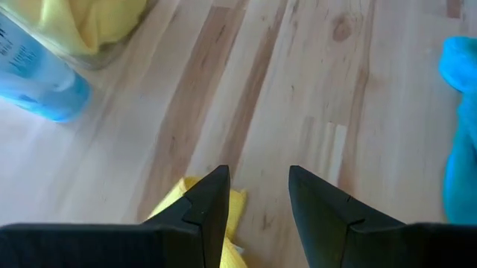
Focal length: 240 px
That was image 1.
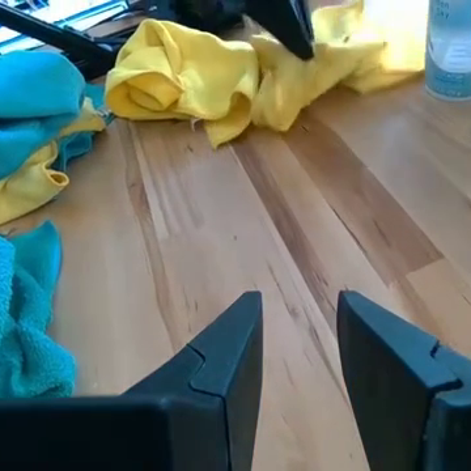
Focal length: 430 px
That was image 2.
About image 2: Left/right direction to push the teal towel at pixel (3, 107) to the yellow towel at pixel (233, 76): right.
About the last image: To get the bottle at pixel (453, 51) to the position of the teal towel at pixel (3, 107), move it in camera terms 374 mm to the left, 40 mm down and 16 mm forward.
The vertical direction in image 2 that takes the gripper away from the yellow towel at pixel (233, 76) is down.
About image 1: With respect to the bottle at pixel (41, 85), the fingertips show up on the right side of the frame.
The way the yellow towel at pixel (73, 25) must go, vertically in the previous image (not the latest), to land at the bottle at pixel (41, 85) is down.
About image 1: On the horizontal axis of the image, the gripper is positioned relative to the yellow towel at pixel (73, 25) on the right.
